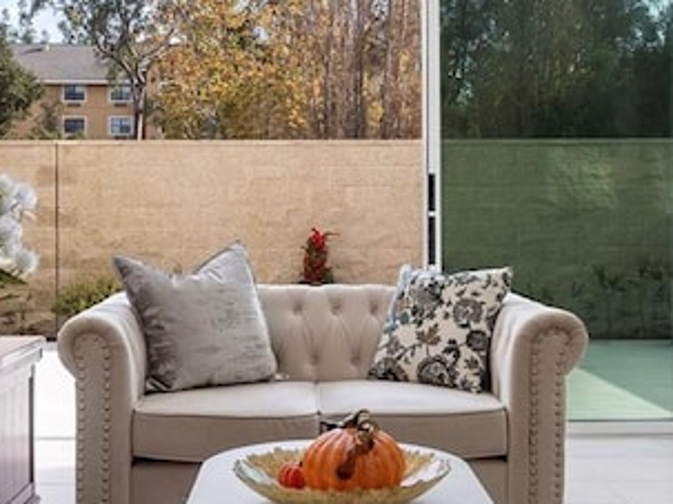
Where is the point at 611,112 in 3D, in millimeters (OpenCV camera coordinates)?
(1228, -627, 5306)

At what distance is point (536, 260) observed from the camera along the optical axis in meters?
5.30

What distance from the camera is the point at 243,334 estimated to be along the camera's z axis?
149 inches

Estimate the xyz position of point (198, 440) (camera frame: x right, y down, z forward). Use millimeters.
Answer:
(-397, 543, 3370)

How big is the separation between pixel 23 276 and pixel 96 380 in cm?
39

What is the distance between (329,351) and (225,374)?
46cm

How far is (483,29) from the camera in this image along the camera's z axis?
5257 mm

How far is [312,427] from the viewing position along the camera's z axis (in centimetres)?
341

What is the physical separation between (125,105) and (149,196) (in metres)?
0.81

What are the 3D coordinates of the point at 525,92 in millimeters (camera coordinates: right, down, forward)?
(840, -715, 5270)

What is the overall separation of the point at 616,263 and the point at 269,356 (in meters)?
2.09

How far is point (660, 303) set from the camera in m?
5.35

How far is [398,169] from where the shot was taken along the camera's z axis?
28.8ft

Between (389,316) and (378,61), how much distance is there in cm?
532

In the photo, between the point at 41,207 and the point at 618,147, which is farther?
the point at 41,207

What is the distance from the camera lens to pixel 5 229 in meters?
3.32

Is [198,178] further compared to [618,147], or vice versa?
[198,178]

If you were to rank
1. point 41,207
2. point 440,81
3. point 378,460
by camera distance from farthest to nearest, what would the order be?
point 41,207
point 440,81
point 378,460

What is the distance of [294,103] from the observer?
29.6 feet

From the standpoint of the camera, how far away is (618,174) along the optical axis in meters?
5.33

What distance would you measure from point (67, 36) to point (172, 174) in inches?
53.3

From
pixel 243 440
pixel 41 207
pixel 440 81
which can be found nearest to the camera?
pixel 243 440

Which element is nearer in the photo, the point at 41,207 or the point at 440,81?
the point at 440,81
